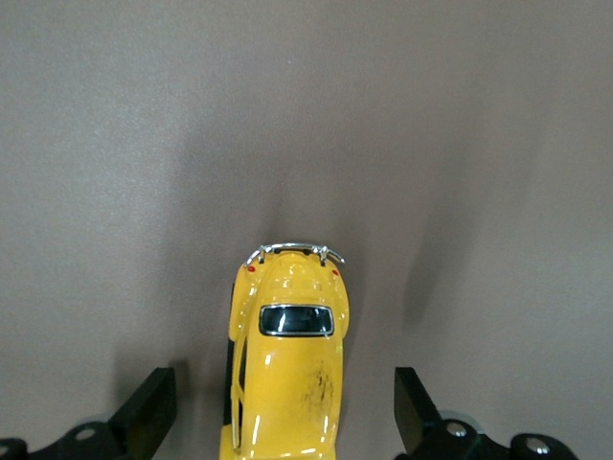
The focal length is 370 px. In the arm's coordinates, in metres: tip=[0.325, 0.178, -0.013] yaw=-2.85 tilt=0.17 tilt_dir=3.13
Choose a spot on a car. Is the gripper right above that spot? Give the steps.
Car: pixel (287, 365)
Where the gripper would land: (286, 374)
Offset right in the image ~ -0.002 m
Offset up in the image ~ 0.027 m
Image right, in the arm's axes = (cos(yaw), sin(yaw)) = (cos(-2.85), sin(-2.85)) = (-0.958, -0.287)
Image up, in the arm's axes = (-sin(yaw), cos(yaw)) = (0.287, -0.958)
Move = offset right * image right + offset up * image up = -0.002 * (-0.958, -0.287) + 0.027 * (0.287, -0.958) = (0.010, -0.025) m
New position = tip + move = (0.325, 0.178) + (0.010, -0.025) = (0.335, 0.153) m
Length of the move = sqrt(0.010**2 + (-0.025)**2) = 0.027 m
Lined up (within 0.02 m)? 0.027 >= 0.02, so no
